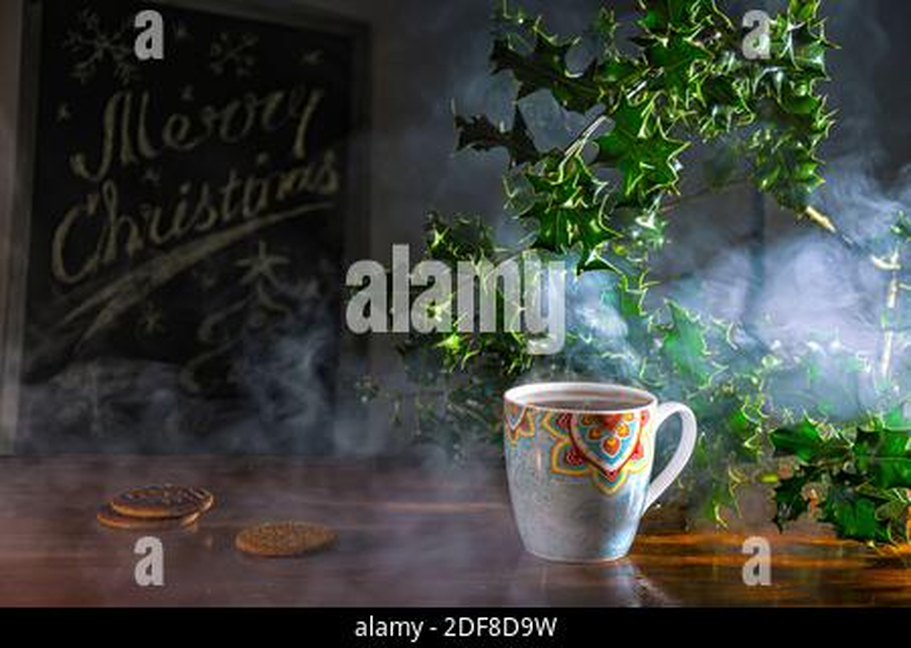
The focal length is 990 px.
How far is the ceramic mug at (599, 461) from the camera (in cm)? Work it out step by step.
Endpoints: (503, 444), (696, 444)
True size ≈ 15.6 cm
Size in pixels = 696 − 503 = 193 px
Distance from the camera = focal length × true size ÷ size in pixels = 990 × 15.6 ÷ 193 = 80.0 cm
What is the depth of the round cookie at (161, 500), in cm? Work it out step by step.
Endpoints: (109, 502), (213, 502)
True size ≈ 9.6 cm
Size in pixels = 213 − 109 = 104 px
Distance from the camera = focal length × true size ÷ size in pixels = 990 × 9.6 ÷ 104 = 91.4 cm
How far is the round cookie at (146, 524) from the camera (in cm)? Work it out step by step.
Endpoints: (96, 517), (193, 523)
True size ≈ 8.7 cm
Size in pixels = √((193 − 96)² + (523 − 517)²) = 97 px
Distance from the camera = focal length × true size ÷ size in pixels = 990 × 8.7 ÷ 97 = 88.8 cm
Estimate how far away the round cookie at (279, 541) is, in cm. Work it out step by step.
Endpoints: (234, 541), (335, 536)
True size ≈ 8.5 cm
Size in pixels = √((335 − 234)² + (541 − 536)²) = 101 px
Distance from the camera = focal length × true size ÷ size in pixels = 990 × 8.5 ÷ 101 = 83.3 cm
